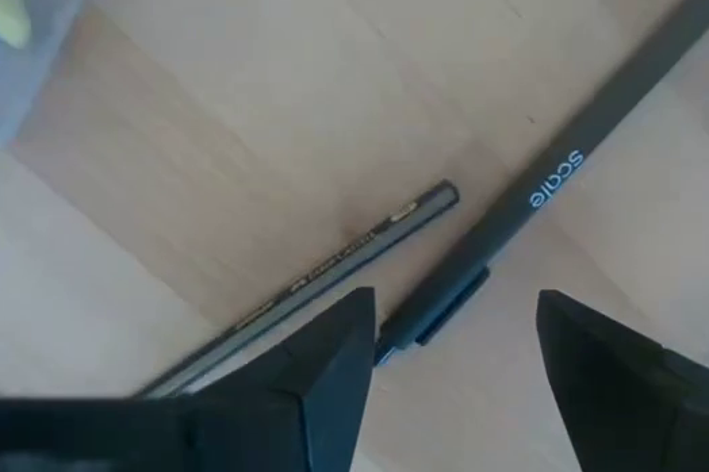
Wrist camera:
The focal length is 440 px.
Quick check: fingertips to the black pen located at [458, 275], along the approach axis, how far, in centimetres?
The black pen located at [458, 275]: 1.6 cm.
